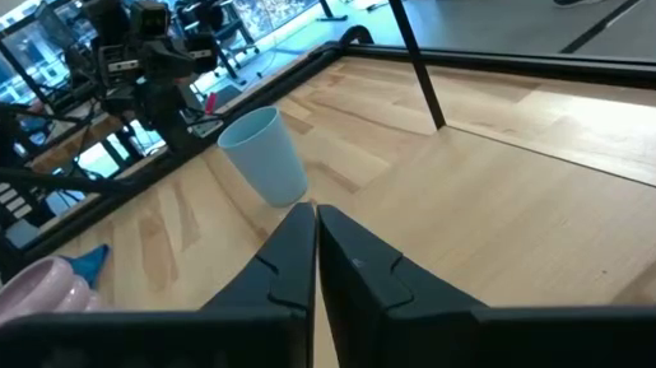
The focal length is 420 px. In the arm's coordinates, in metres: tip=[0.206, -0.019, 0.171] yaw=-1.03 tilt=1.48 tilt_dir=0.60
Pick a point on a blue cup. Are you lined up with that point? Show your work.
Blue cup: pixel (256, 145)
Spot straight below the gripper: below the picture
Offset right in the picture ≈ -0.096 m
Offset up in the picture ≈ 0.311 m
Picture right, in the arm's axes = (cos(yaw), sin(yaw)) = (cos(-1.03), sin(-1.03)) = (0.515, -0.857)
Picture up, in the arm's axes = (-sin(yaw), cos(yaw)) = (0.857, 0.515)
Move = offset right × picture right + offset up × picture up = -0.096 × (0.515, -0.857) + 0.311 × (0.857, 0.515) = (0.217, 0.242) m
Goal = tip + move = (0.206, -0.019) + (0.217, 0.242) = (0.423, 0.223) m
Length of the move = √(0.217² + 0.242²) = 0.325 m
Lined up (within 0.02 m)? 0.325 ≥ 0.02, so no
